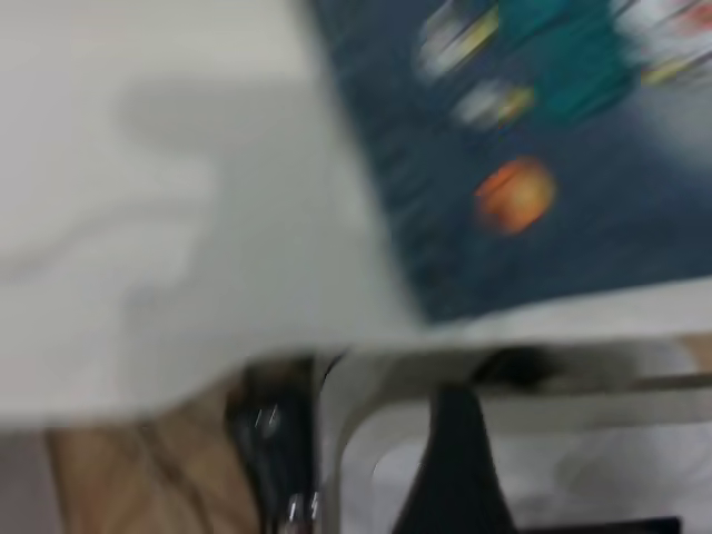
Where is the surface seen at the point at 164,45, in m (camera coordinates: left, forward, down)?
(0.078, 0.268, -0.090)

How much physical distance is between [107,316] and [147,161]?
64mm

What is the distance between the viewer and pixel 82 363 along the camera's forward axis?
0.908 ft

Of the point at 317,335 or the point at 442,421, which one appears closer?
the point at 442,421

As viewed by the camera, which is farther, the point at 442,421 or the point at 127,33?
the point at 127,33

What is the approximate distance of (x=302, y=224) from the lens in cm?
28.6

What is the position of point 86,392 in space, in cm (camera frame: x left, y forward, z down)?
(11.2, 27.8, 4.8)

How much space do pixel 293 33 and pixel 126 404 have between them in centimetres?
16.5

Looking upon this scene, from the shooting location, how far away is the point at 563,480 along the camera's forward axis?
0.487 m

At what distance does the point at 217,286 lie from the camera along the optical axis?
0.282 m

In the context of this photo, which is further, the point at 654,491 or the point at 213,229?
the point at 654,491

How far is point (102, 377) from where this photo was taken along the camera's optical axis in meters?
0.279

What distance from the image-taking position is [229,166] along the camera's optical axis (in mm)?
278

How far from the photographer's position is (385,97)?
0.280 m

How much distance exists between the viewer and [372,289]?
0.957 feet

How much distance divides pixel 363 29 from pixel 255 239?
0.314 ft

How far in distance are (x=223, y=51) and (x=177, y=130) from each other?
1.42 inches
